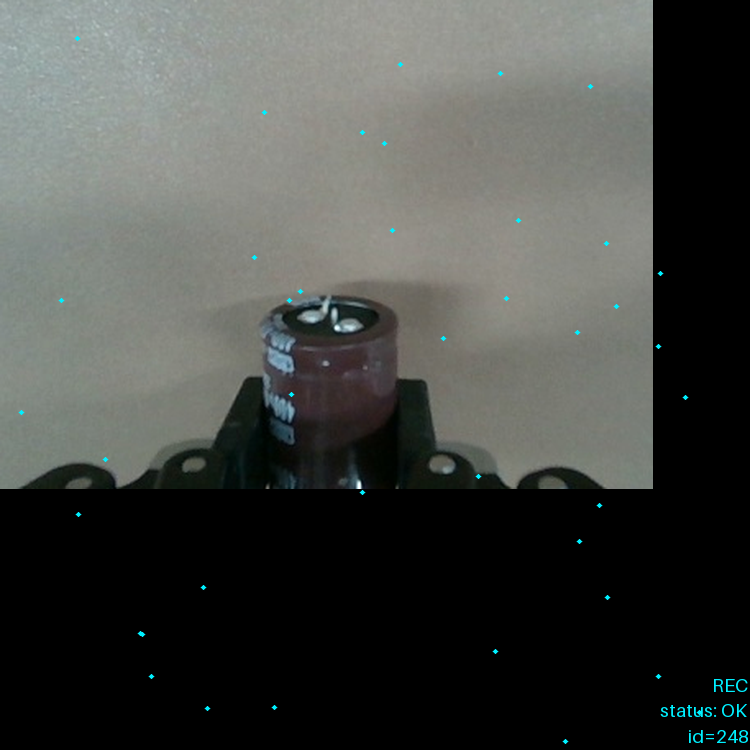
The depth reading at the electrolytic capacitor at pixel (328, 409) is 0.132 m.
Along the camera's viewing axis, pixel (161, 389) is 0.185 m out.
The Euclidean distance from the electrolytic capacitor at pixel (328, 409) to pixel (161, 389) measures 0.071 m.
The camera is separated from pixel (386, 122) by 0.160 m.
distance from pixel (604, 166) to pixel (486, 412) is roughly 0.074 m
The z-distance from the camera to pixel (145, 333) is 0.181 m.
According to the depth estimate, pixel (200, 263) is 0.174 m from the camera.
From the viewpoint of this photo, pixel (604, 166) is 0.157 m away.
